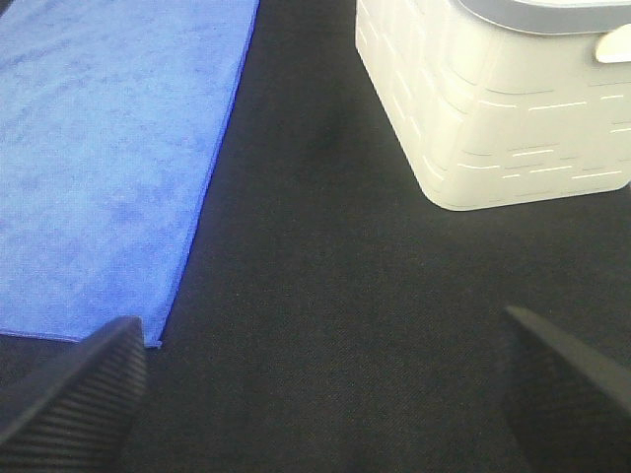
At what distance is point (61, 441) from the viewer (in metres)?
0.08

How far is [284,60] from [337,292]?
1.111 feet

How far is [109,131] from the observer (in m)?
0.52

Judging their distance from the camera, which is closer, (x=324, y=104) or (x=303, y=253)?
(x=303, y=253)

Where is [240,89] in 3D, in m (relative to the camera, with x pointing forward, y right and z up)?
(0.575, -0.088, 0.152)

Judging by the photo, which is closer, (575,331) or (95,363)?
(95,363)

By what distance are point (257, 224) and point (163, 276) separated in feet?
0.31

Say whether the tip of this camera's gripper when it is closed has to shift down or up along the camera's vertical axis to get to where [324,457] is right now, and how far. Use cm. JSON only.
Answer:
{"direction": "down", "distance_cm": 12.5}

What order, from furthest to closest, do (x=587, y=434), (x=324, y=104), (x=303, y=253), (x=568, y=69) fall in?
(x=324, y=104) > (x=303, y=253) > (x=568, y=69) > (x=587, y=434)

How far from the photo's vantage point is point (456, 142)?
38.7 centimetres

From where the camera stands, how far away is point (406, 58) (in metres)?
0.44

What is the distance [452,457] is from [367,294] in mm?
132

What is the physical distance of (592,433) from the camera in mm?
83

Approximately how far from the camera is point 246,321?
38.6cm

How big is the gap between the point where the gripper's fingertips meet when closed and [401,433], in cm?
25.1

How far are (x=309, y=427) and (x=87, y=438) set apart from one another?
10.54 inches

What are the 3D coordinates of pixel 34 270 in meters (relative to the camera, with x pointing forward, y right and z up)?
(0.405, -0.229, -0.042)

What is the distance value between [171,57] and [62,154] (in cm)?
19.1

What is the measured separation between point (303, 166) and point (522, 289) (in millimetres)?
232

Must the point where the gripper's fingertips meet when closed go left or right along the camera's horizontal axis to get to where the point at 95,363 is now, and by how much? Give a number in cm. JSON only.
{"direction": "left", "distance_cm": 4.2}

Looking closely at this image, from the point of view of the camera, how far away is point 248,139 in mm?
521

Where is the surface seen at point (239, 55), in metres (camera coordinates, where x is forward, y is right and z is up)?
(0.617, -0.095, 0.204)

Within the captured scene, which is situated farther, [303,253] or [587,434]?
[303,253]

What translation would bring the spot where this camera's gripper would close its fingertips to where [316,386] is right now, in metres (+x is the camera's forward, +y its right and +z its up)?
(0.235, 0.001, -0.089)

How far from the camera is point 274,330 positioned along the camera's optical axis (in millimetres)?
382

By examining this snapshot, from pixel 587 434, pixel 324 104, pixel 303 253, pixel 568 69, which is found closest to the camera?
pixel 587 434

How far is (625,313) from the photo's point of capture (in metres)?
0.40
